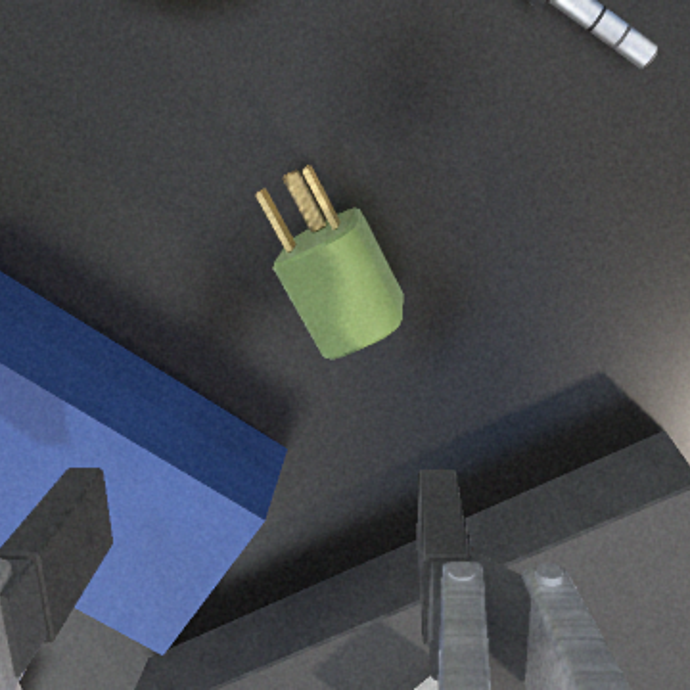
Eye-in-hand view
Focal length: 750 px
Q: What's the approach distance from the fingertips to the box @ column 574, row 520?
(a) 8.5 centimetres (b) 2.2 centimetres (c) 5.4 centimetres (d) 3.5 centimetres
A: d
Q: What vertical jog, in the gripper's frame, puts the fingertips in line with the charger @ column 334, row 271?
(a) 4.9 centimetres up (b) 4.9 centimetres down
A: a
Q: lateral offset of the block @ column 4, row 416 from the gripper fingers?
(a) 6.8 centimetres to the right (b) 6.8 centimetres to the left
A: b
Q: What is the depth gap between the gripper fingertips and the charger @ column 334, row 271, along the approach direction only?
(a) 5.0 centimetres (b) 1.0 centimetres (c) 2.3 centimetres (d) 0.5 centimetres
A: c
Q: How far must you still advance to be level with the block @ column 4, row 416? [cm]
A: 2.2 centimetres
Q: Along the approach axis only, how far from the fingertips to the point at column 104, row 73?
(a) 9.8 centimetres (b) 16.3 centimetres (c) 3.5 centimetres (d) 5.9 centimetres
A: d
